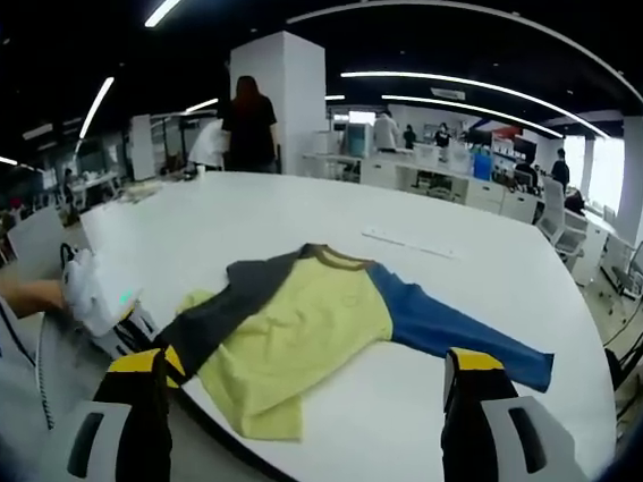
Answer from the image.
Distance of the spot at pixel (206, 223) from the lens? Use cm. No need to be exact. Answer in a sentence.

The photo places the spot at pixel (206, 223) at a depth of 75 centimeters.

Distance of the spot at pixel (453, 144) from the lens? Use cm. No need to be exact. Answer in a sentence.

The photo places the spot at pixel (453, 144) at a depth of 209 centimeters.

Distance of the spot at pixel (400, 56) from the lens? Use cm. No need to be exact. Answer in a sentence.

The photo places the spot at pixel (400, 56) at a depth of 334 centimeters.

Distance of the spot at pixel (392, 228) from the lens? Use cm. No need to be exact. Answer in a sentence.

The photo places the spot at pixel (392, 228) at a depth of 72 centimeters.

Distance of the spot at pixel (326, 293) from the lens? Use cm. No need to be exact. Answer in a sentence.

The photo places the spot at pixel (326, 293) at a depth of 43 centimeters.

